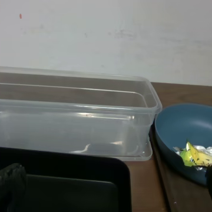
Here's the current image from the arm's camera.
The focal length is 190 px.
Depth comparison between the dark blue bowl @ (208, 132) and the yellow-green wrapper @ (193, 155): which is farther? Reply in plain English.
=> Of the dark blue bowl @ (208, 132) and the yellow-green wrapper @ (193, 155), the one with the larger depth is the dark blue bowl.
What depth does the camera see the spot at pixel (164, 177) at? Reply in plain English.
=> The spot at pixel (164, 177) lies at roughly 0.289 m from the camera.
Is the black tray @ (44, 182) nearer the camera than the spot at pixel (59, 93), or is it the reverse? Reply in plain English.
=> In the depth comparison of the black tray @ (44, 182) and the spot at pixel (59, 93), the closer one is the black tray @ (44, 182).
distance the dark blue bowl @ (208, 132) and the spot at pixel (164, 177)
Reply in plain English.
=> Measured point to point, the dark blue bowl @ (208, 132) and the spot at pixel (164, 177) are 0.167 m apart.
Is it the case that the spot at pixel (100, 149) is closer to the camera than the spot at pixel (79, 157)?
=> nope
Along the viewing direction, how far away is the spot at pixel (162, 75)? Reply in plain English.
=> Relative to the camera, the spot at pixel (162, 75) sits at a depth of 0.618 m.
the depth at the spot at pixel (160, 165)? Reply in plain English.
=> As far as I can tell, the spot at pixel (160, 165) is 0.307 m from the camera.
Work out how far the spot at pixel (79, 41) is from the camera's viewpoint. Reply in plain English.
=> Seen from the camera, the spot at pixel (79, 41) lies at a depth of 0.560 m.
